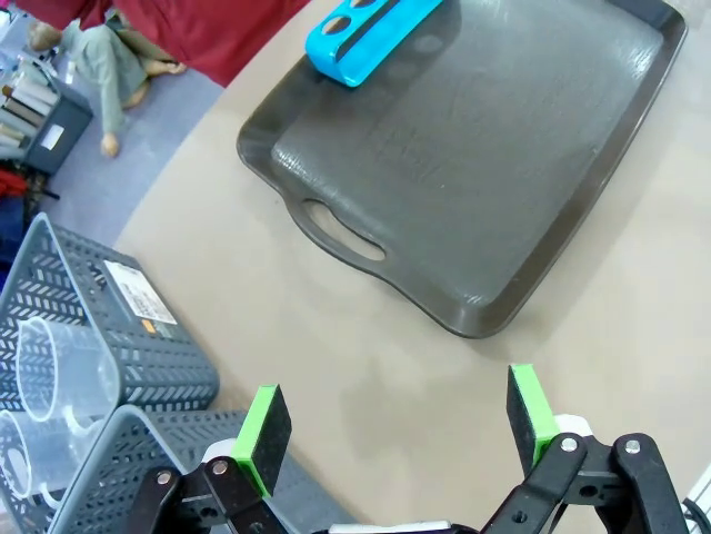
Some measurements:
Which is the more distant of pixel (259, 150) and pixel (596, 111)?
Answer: Pixel (259, 150)
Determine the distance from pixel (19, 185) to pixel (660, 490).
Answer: Roughly 288.5 cm
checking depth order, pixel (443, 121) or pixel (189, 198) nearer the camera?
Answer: Pixel (443, 121)
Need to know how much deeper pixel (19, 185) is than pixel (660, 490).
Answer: Roughly 177.0 cm
